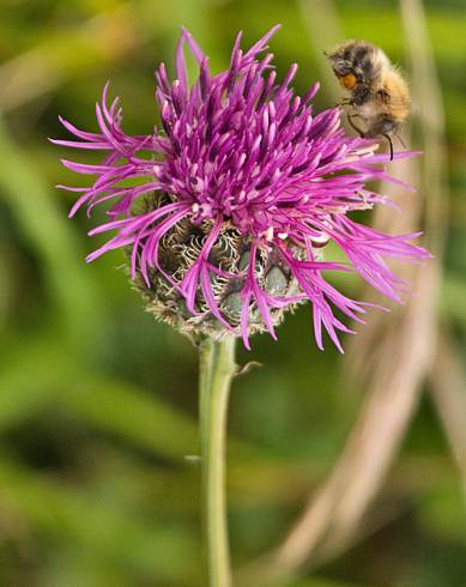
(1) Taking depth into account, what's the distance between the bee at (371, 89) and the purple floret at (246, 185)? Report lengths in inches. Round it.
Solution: Close to 1 in.
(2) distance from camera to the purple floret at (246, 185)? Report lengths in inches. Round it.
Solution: 5 in.
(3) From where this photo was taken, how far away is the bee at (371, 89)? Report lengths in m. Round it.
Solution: About 0.15 m.
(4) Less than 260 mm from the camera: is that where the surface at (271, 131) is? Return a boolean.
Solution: true
